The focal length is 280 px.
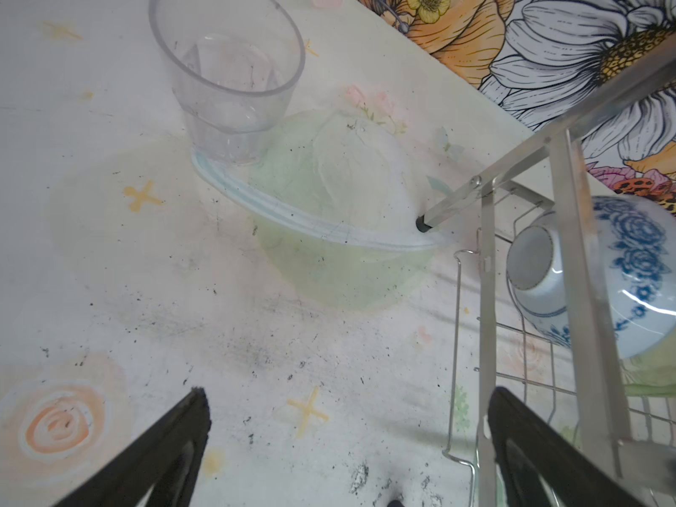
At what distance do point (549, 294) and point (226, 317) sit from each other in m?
0.225

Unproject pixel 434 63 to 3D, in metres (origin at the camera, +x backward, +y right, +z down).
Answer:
(-0.380, 0.134, -0.246)

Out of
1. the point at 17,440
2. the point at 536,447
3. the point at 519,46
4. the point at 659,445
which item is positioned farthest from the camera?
the point at 519,46

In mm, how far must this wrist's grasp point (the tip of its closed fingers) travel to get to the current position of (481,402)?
119

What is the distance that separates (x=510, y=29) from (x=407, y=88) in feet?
0.530

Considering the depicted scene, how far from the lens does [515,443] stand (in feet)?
0.268

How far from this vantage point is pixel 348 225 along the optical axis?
263 mm

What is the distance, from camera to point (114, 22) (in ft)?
0.766

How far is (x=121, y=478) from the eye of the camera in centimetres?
6.5

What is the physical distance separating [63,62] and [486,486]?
1.247 ft

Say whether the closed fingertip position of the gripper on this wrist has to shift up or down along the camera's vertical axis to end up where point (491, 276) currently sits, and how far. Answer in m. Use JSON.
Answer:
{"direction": "up", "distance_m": 0.033}

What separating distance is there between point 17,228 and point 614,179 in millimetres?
766

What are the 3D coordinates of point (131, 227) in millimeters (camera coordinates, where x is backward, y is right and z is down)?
(-201, -141, -17)

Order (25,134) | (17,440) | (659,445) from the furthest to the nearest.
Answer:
(25,134)
(17,440)
(659,445)

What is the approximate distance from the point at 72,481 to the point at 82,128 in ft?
0.668

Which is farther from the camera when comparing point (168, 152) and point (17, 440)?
point (168, 152)

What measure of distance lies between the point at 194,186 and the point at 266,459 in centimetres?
18.8

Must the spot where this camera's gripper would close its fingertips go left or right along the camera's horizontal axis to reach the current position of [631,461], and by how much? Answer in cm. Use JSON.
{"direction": "right", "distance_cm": 9.8}

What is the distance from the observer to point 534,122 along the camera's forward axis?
17.64 inches

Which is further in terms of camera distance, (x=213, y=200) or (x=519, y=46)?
(x=519, y=46)

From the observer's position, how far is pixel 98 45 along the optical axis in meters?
0.225

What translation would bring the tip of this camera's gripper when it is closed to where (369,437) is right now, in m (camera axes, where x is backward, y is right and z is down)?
(-0.125, 0.021, 0.083)

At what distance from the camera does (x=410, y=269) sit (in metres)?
0.274

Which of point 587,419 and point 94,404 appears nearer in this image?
point 587,419

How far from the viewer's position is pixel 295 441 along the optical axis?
0.202 meters

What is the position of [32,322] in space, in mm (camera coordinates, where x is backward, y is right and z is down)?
(-172, -173, 36)

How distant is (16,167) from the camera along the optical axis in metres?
0.187
